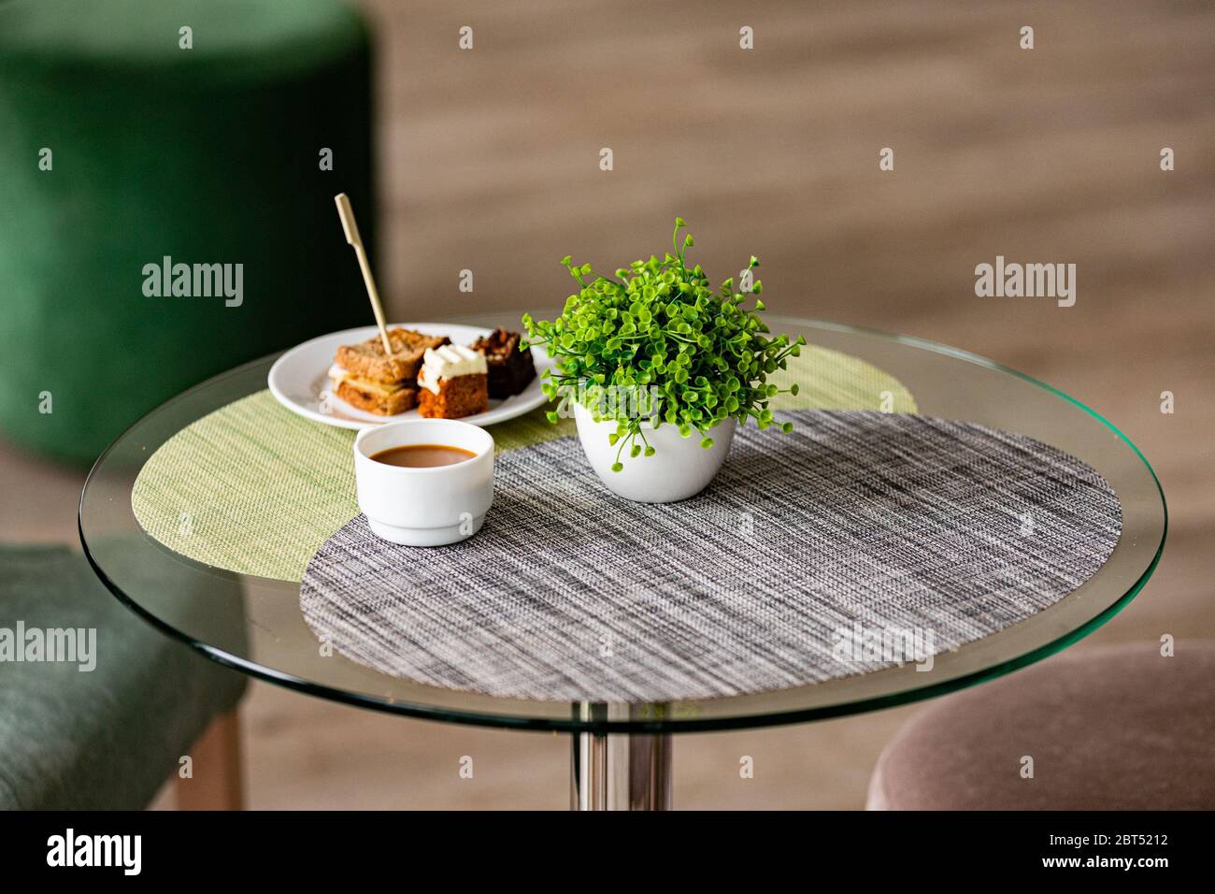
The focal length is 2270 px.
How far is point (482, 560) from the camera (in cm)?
121.6
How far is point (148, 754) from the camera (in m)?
1.459
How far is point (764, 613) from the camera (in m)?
1.167
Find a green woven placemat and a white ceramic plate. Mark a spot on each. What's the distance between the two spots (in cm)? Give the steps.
Green woven placemat: at (307, 468), depth ≈ 133.4 cm
White ceramic plate: at (316, 385), depth ≈ 143.8 cm
Gap in the image plane ≈ 5.2 cm
Depth gap = 143.8 − 133.4 = 10.4 cm
Straight-line distance = √(gap in the image plane² + depth gap²) = √(5.2² + 10.4²) = 11.6 cm
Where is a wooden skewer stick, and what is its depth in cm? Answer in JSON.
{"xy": [363, 264], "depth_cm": 137.0}
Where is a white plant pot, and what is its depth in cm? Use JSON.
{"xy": [659, 468], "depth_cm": 125.6}
